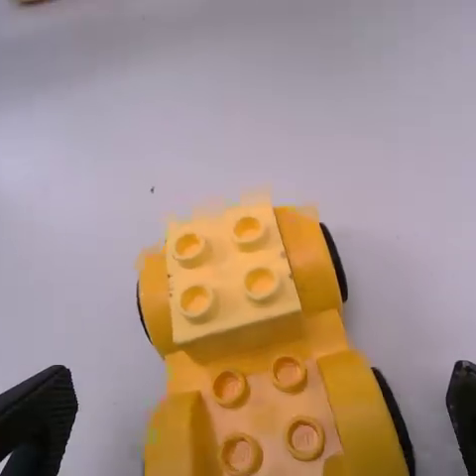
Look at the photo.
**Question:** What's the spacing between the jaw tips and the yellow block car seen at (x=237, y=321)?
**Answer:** 17 mm

